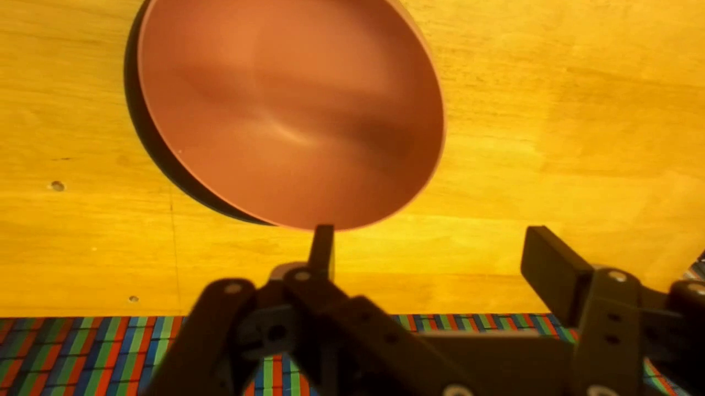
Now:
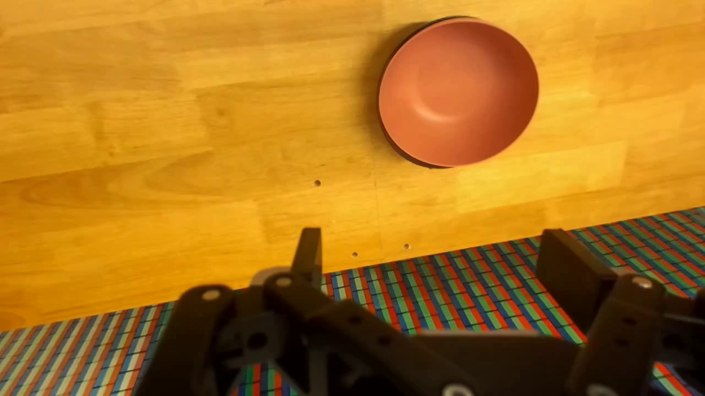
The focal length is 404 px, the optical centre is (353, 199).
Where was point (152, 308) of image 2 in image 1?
out of view
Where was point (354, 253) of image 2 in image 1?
[133, 297]
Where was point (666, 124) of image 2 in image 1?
[618, 213]
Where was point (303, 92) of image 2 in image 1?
[14, 14]
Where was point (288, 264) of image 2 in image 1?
[11, 296]
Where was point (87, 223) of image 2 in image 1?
out of view
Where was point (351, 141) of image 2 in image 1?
[124, 131]
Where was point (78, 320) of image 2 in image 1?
out of view
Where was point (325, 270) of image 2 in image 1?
[80, 313]
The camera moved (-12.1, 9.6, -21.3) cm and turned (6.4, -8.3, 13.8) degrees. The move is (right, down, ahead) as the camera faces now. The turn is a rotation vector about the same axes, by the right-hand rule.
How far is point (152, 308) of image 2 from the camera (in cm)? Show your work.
In image 1: out of view, so can't triangulate
Estimated depth ≈ 59.1 cm
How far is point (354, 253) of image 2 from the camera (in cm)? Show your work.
In image 1: (133, 297)
Lens distortion: small
Corrected for the turn = (133, 297) rotated by (-6.4, 8.3, -13.8) degrees = (230, 381)
Parallax in y = 381 - 253 = 128 px
Pixels from centre = 381 - 199 = 182 px
Depth = (focal length × move down - pixels from centre × move ahead) / parallax = (404 × 9.6 - 182 × (-21.3)) / 128 = (3878.4 - (-3876.6)) / 128 = 7755 / 128 = 60.6 cm
